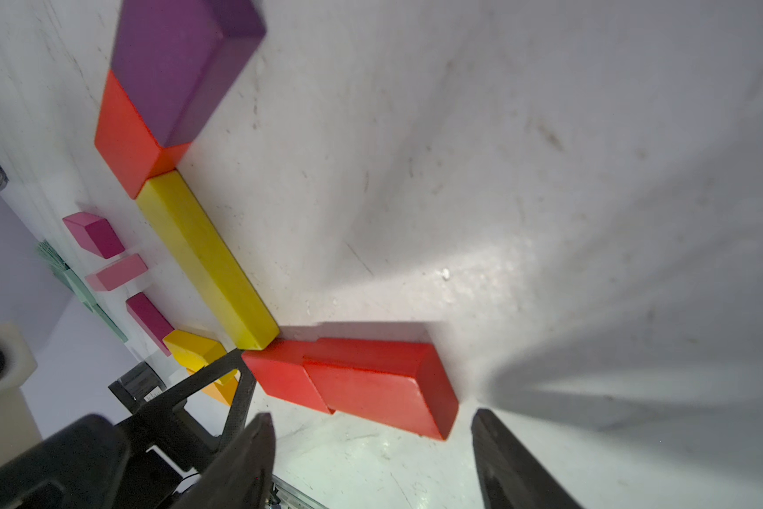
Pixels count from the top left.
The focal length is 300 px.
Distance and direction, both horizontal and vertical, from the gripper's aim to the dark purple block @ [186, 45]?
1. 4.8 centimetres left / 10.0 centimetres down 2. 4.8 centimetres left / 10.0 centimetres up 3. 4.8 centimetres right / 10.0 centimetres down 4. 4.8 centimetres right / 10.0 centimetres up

2

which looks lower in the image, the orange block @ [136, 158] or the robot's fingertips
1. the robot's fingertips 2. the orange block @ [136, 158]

1

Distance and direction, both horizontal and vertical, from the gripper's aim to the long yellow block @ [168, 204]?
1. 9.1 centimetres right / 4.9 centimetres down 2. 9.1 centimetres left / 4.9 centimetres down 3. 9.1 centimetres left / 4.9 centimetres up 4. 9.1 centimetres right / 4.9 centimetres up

3

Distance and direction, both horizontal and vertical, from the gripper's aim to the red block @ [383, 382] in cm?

0.4 centimetres right / 0.7 centimetres up

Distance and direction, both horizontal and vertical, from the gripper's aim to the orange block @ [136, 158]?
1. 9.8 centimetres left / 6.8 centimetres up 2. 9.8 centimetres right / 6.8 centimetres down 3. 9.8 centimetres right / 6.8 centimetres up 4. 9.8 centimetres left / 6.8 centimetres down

1

